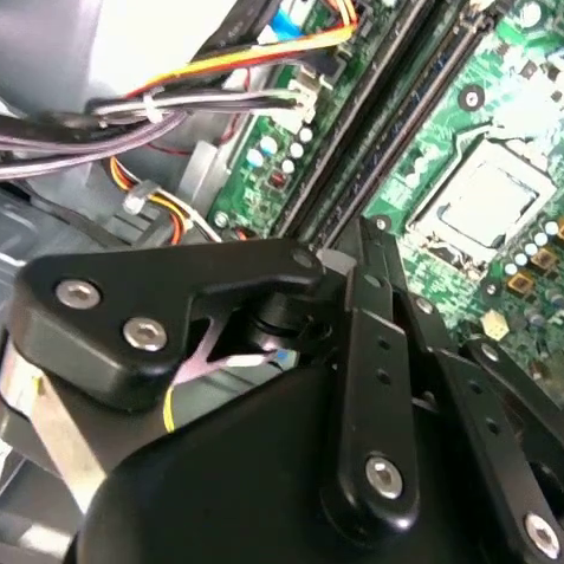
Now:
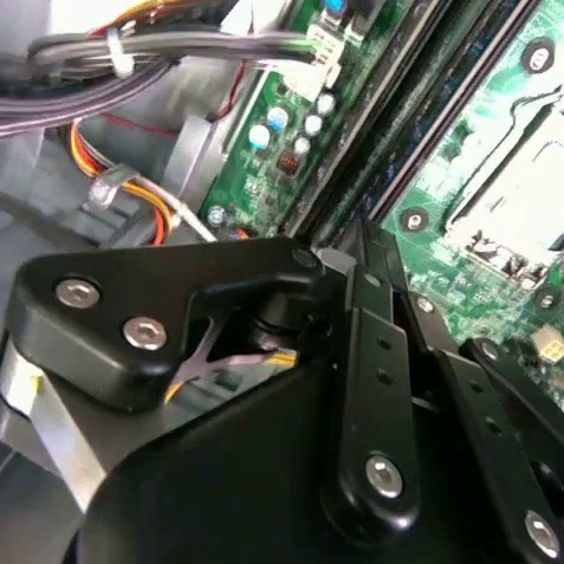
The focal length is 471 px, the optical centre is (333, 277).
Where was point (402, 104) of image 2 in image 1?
[366, 134]
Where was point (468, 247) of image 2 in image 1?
[424, 245]
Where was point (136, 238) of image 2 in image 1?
[158, 238]
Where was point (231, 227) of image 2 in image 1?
[232, 229]
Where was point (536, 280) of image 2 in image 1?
[479, 273]
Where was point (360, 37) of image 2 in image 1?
[330, 86]
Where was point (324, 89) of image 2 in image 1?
[304, 123]
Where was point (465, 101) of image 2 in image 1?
[414, 132]
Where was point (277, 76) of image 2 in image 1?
[267, 116]
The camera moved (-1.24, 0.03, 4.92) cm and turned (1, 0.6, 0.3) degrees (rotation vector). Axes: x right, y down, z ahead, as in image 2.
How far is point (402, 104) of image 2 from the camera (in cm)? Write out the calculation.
Same point in image 1: (366, 134)
Lens distortion: small
With the camera's turn undone = (366, 134) rotated by (-1, -0.6, -0.3) degrees = (360, 143)
Parallax in x = 360 − 402 = -42 px
Pixels from centre = 360 − 333 = 27 px
Depth = (focal length × move right − pixels from centre × move ahead) ÷ parallax = (471 × (-1.24) − 27 × 4.92) ÷ (-42) = (-584.04 − 132.84) ÷ (-42) = -716.88 ÷ (-42) = 17.1 cm
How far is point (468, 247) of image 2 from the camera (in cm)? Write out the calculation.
Same point in image 1: (424, 245)
Lens distortion: small
With the camera's turn undone = (424, 245) rotated by (-1, -0.6, -0.3) degrees = (419, 253)
Parallax in x = 419 − 468 = -49 px
Pixels from centre = 419 − 333 = 86 px
Depth = (focal length × move right − pixels from centre × move ahead) ÷ parallax = (471 × (-1.24) − 86 × 4.92) ÷ (-49) = (-584.04 − 423.12) ÷ (-49) = -1007.16 ÷ (-49) = 20.6 cm
